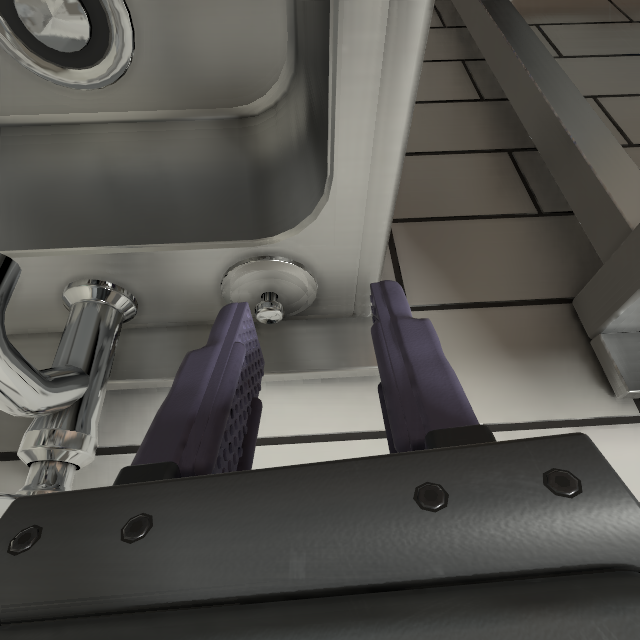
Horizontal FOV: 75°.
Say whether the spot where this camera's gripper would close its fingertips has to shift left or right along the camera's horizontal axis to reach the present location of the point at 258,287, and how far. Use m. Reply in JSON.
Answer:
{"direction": "left", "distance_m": 0.040}

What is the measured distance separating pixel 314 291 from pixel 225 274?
0.204ft

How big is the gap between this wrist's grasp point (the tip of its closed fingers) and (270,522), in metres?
0.099

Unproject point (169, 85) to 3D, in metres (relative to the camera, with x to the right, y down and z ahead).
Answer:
(-0.106, -0.166, 0.292)

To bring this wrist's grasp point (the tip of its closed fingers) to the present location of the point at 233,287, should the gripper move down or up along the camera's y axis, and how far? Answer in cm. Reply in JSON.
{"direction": "up", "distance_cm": 2.4}

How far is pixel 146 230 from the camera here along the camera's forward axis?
0.261 m

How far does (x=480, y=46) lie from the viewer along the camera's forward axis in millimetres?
541

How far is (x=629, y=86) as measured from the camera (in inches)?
21.75

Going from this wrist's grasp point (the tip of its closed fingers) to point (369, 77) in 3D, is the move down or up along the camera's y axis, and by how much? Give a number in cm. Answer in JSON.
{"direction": "up", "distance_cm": 10.6}

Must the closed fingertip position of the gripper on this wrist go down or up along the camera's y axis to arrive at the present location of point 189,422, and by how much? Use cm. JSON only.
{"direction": "down", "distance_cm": 2.2}

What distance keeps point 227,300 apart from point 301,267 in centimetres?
6.2

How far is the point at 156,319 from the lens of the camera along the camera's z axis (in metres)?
0.318

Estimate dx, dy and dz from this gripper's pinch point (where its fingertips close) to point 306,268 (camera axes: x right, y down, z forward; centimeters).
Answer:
(-0.7, -3.6, 12.2)

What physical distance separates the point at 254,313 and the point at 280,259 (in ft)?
0.193

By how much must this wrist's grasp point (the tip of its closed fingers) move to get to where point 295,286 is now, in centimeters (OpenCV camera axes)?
(-1.5, -2.5, 12.9)

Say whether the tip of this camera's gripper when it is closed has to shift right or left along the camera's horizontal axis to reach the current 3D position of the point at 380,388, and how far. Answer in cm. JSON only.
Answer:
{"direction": "right", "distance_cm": 2.1}

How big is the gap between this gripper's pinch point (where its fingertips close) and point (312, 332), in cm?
16.9

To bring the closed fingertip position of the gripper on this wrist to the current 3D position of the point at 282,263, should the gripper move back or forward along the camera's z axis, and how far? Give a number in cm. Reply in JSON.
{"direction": "forward", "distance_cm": 11.2}

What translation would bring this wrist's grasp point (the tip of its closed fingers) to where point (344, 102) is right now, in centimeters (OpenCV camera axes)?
(1.3, -10.0, 3.2)

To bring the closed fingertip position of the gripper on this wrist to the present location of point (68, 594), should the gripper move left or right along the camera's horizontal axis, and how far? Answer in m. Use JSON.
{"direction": "left", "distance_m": 0.031}
